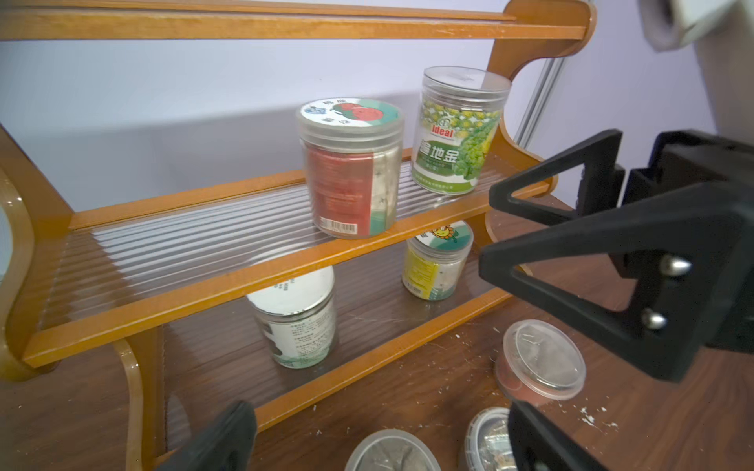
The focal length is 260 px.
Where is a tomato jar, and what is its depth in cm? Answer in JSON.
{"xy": [349, 130], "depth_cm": 17.4}
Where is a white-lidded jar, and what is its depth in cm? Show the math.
Position in the image: (438, 251)
Edge pixels: (407, 246), (462, 267)
Size in pixels = sqrt((462 - 407)^2 + (267 - 246)^2) = 59 px
Physical size ≈ 7.5 cm
Depth = focal length * physical size / size in pixels = 260 * 7.5 / 59 = 33.1 cm
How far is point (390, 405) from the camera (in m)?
0.288
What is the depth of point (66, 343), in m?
0.151
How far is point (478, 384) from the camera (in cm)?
30.7
